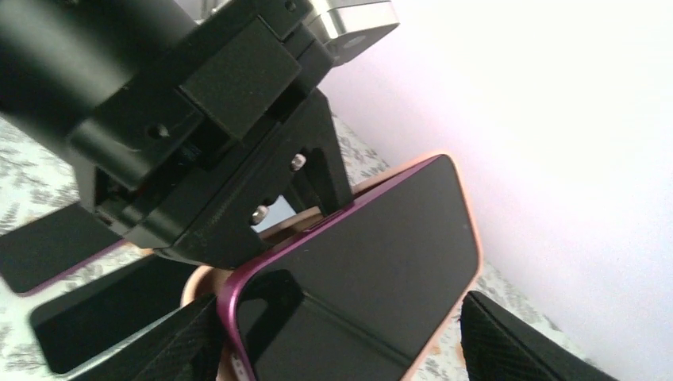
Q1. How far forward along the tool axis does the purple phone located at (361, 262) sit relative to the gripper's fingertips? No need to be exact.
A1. 1 inch

